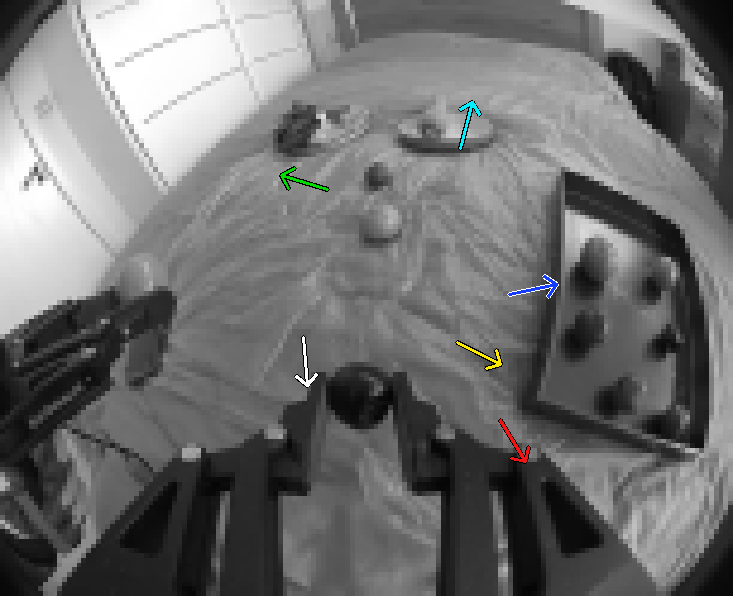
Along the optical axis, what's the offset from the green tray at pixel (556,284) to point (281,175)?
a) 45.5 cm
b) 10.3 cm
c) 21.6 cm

c

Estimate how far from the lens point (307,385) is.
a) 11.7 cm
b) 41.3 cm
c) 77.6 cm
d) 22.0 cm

d

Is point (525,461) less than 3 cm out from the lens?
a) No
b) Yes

a

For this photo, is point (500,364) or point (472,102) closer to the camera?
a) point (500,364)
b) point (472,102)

a

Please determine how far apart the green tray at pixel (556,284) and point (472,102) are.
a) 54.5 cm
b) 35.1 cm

a

